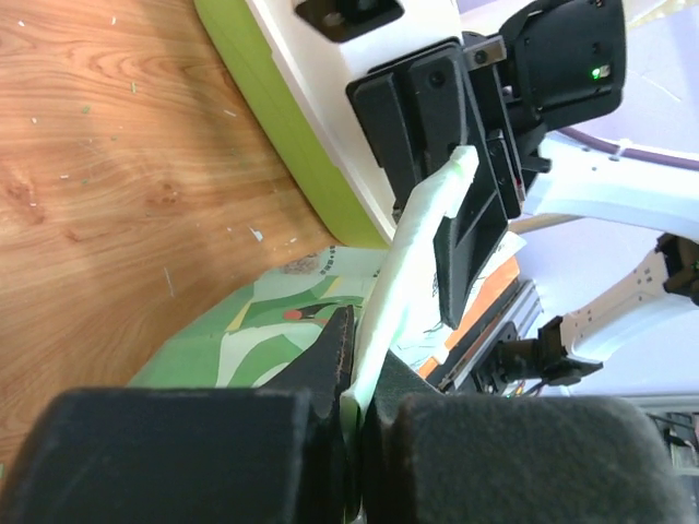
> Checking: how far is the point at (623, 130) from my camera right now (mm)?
775 mm
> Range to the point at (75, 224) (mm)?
265 mm
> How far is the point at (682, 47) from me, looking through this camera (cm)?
69.8 cm
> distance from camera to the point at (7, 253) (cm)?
23.5 cm
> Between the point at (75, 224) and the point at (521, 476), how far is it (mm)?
303 mm
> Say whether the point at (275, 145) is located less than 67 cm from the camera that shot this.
yes
